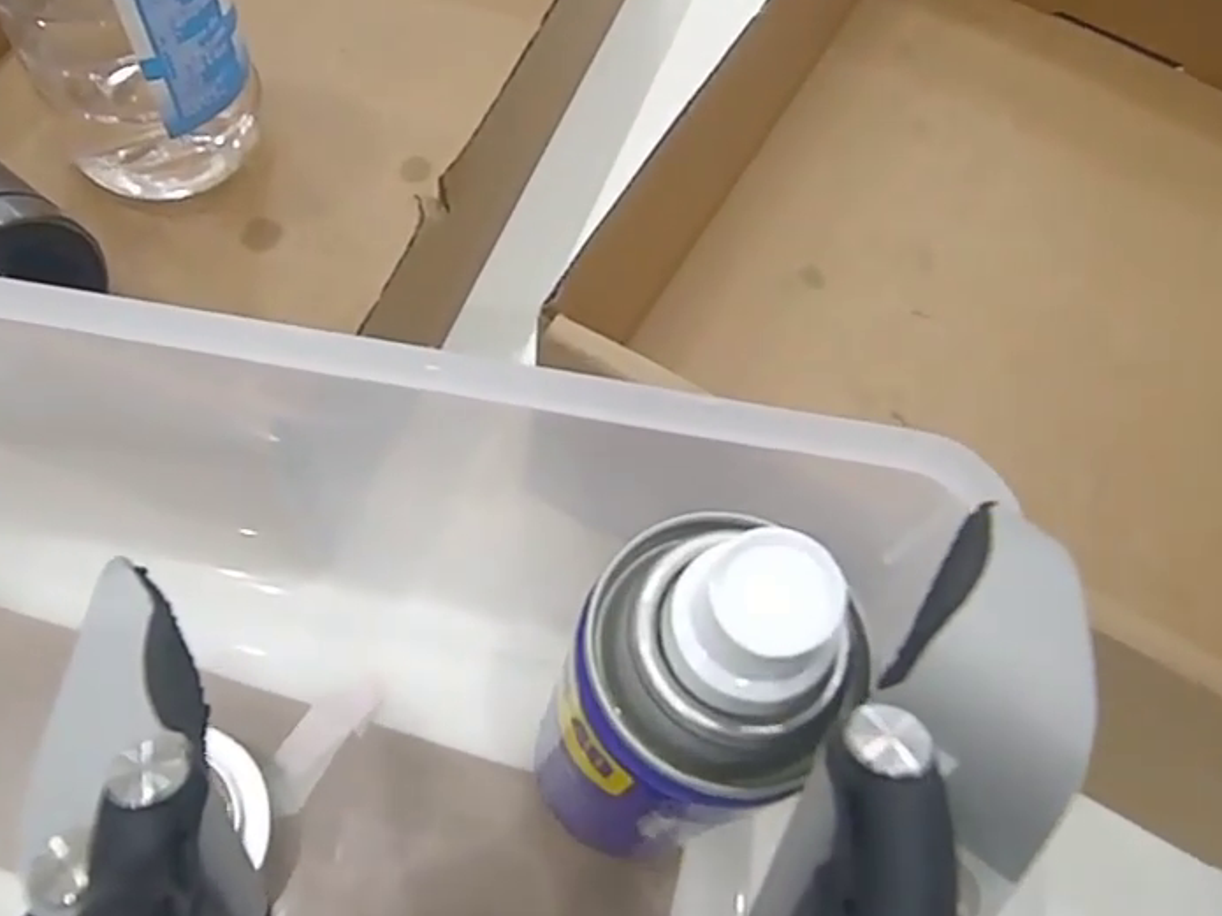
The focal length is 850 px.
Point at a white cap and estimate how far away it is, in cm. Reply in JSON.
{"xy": [760, 607], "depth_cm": 10.2}
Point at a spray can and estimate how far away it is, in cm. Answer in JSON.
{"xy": [712, 665], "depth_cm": 11.0}
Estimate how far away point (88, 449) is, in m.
0.180
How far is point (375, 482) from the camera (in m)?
0.169
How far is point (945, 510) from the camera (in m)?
0.134
